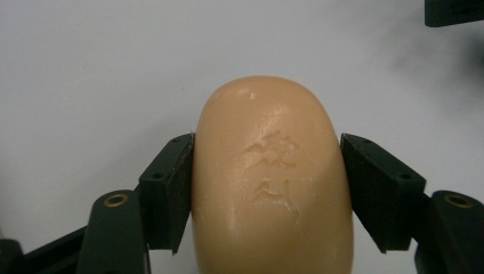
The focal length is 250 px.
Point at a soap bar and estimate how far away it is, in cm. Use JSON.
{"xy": [273, 224], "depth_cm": 7.2}
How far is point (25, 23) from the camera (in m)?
0.21
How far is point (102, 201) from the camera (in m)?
0.07
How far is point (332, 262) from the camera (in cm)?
7.4
